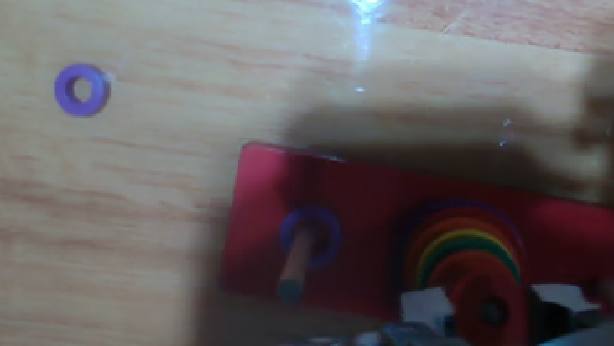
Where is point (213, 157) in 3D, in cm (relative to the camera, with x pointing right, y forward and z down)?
(-3.7, 30.3, -0.6)

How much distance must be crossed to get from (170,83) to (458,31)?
11.4 centimetres

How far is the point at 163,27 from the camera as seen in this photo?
295 millimetres

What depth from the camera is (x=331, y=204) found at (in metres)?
0.298

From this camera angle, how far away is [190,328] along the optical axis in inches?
12.47

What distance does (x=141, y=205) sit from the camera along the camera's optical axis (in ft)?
1.013

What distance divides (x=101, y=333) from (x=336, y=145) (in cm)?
12.3

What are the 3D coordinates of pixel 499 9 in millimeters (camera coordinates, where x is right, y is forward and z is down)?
(74, 286, -63)

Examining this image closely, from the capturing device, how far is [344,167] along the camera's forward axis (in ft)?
0.967

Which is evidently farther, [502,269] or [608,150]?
[608,150]

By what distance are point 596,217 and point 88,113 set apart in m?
0.202

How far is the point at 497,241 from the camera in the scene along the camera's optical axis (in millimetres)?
265

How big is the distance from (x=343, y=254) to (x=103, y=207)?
0.097 meters

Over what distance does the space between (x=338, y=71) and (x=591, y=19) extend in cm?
10.0

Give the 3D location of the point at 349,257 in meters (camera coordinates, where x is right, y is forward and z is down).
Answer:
(0.017, 0.301, 0.033)

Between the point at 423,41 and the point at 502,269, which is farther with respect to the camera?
the point at 423,41

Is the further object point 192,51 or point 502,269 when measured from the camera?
point 192,51

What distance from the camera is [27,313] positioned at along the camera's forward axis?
1.048 ft

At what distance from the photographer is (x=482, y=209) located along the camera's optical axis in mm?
286

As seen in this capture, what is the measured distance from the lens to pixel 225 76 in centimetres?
29.7
